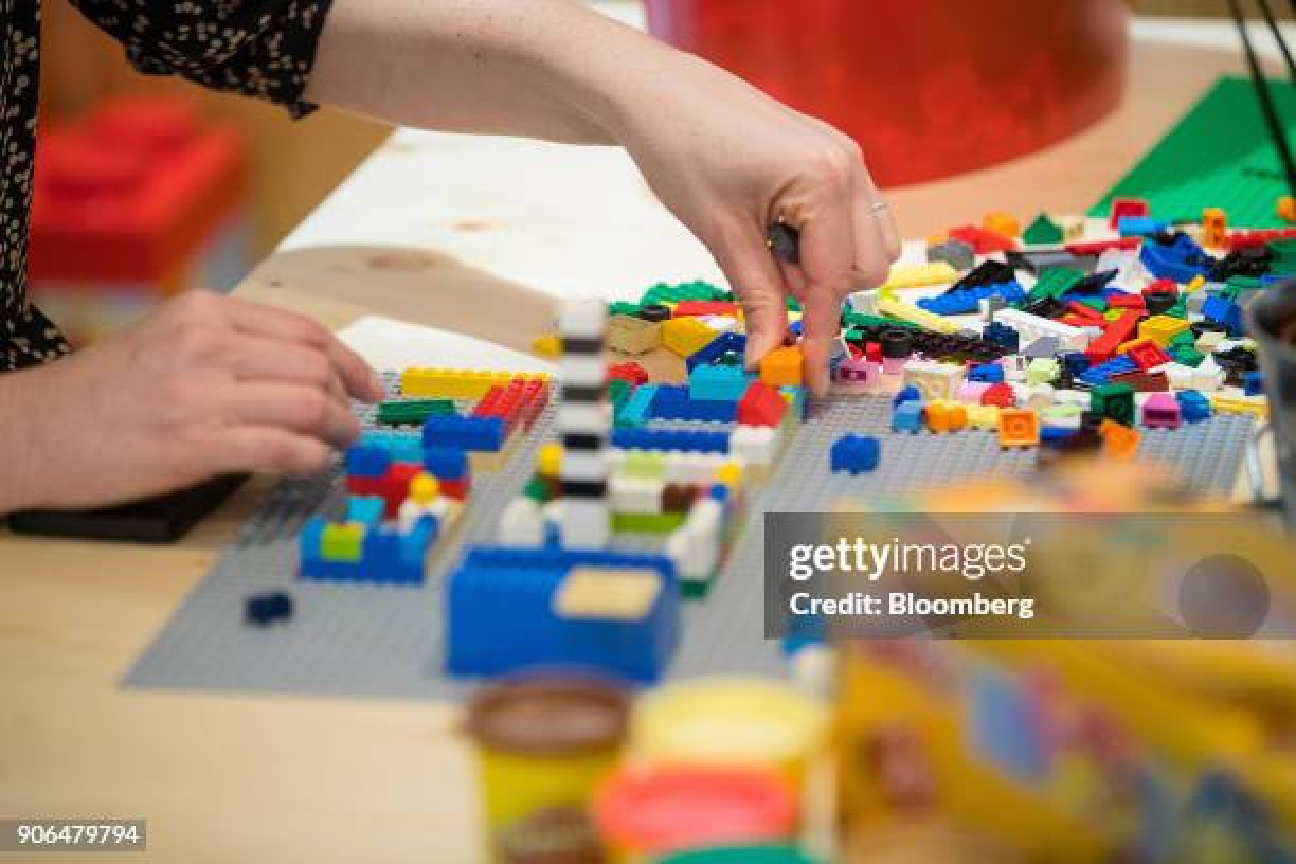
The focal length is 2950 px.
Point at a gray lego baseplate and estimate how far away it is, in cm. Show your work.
Pixel: (710, 623)
Endpoints: (134, 666), (1252, 420)
Span in the image = sqrt((1252 - 134)^2 + (666 - 420)^2) = 1145 px
Actual span: about 43.0 cm
Depth = focal length * actual span / span in the image = 2950 * 43.0 / 1145 = 110.8 cm
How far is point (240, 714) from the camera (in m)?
1.040
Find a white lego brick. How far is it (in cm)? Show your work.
Pixel: (1042, 329)
Endpoints: (996, 314), (1087, 342)
Span in the image = sqrt((1087 - 996)^2 + (342 - 314)^2) = 95 px
Actual span: about 4.4 cm
Depth = focal length * actual span / span in the image = 2950 * 4.4 / 95 = 136.6 cm
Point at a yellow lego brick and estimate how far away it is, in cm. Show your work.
Pixel: (456, 382)
Endpoints: (401, 384), (547, 378)
Span in the image = sqrt((547 - 401)^2 + (384 - 378)^2) = 146 px
Actual span: about 6.5 cm
Depth = focal length * actual span / span in the image = 2950 * 6.5 / 146 = 131.3 cm
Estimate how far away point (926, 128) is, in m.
1.666
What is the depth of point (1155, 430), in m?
1.245
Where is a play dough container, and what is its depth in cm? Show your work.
Pixel: (729, 725)
Endpoints: (632, 721), (826, 729)
Span in the image = sqrt((826 - 632)^2 + (729 - 721)^2) = 194 px
Actual span: about 6.0 cm
Depth = focal length * actual span / span in the image = 2950 * 6.0 / 194 = 91.2 cm
